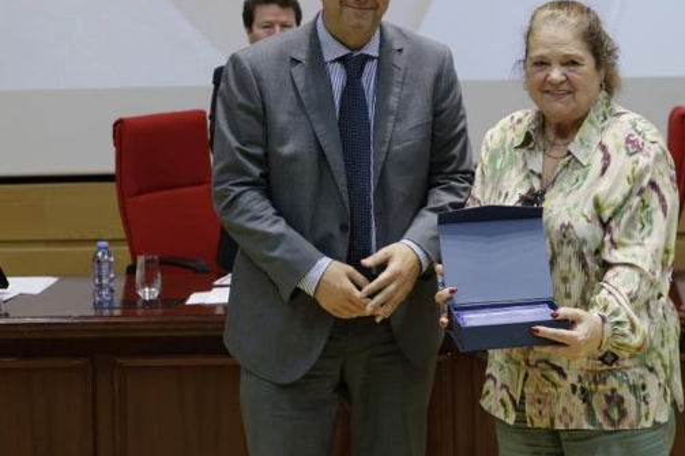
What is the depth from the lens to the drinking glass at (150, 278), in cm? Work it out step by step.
Edge pixels: (148, 255), (148, 302)
True size across the view ≈ 12.8 cm
Size in the image = 302 − 255 = 47 px
Focal length ≈ 1140 px
Distance from the camera = focal length × true size ÷ size in the image = 1140 × 12.8 ÷ 47 = 310.5 cm
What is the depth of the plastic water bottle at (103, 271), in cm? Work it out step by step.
Edge pixels: (103, 240), (103, 310)
True size across the view ≈ 18.8 cm
Size in the image = 310 − 240 = 70 px
Distance from the camera = focal length × true size ÷ size in the image = 1140 × 18.8 ÷ 70 = 306.2 cm
